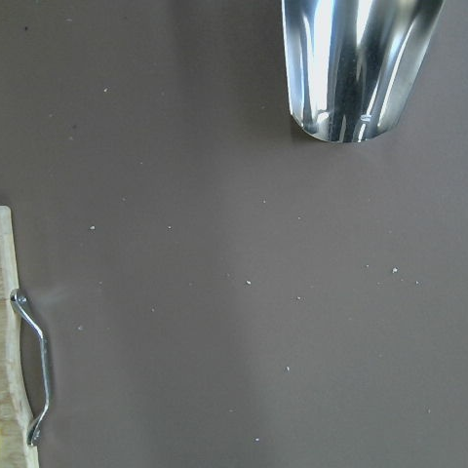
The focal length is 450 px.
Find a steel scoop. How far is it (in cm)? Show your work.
Pixel: (355, 53)
Edge pixels: (287, 71), (417, 71)
Size in pixels = 417 − 287 = 130 px
Real size ≈ 8.1 cm
Distance from the camera = focal length × real size ÷ size in pixels = 450 × 8.1 ÷ 130 = 28.0 cm
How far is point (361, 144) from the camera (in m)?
0.306
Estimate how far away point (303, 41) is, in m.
0.276
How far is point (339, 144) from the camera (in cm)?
30.6
